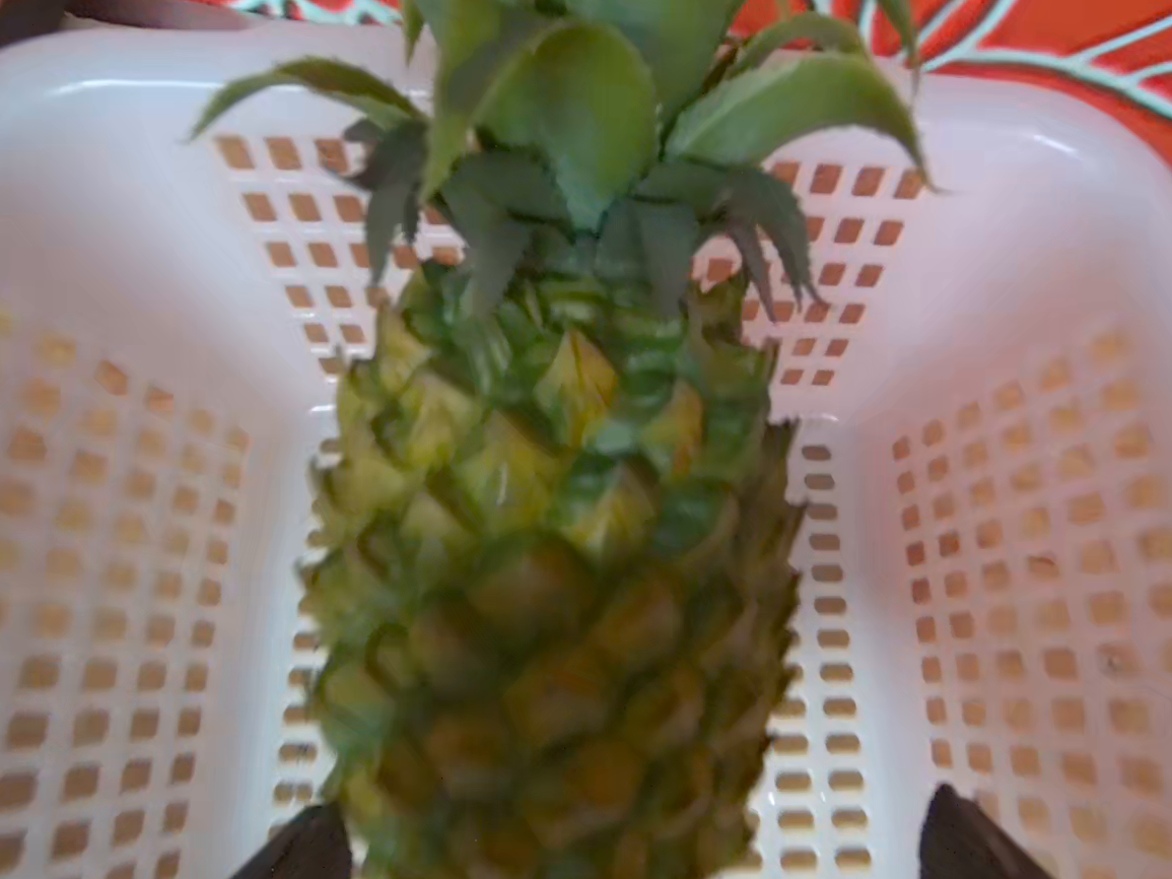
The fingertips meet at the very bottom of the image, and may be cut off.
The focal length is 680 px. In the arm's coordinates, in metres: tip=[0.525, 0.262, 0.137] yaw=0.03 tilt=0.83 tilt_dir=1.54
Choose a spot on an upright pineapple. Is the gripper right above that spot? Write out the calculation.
Upright pineapple: pixel (551, 596)
Where the gripper would land: (641, 833)
Error right in the picture ≈ -0.014 m
Error up in the picture ≈ 0.029 m
Picture right, in the arm's axes = (cos(yaw), sin(yaw)) = (cos(0.03), sin(0.03)) = (1.000, 0.030)
Picture up, in the arm's axes = (-sin(yaw), cos(yaw)) = (-0.030, 1.000)
Move = error right · picture right + error up · picture up = -0.014 · (1.000, 0.030) + 0.029 · (-0.030, 1.000) = (-0.015, 0.029) m
Goal = tip + move = (0.525, 0.262) + (-0.015, 0.029) = (0.510, 0.291) m
Length of the move = √((-0.015)² + 0.029²) = 0.033 m
Lined up (within 0.02 m)? 0.033 ≥ 0.02, so no
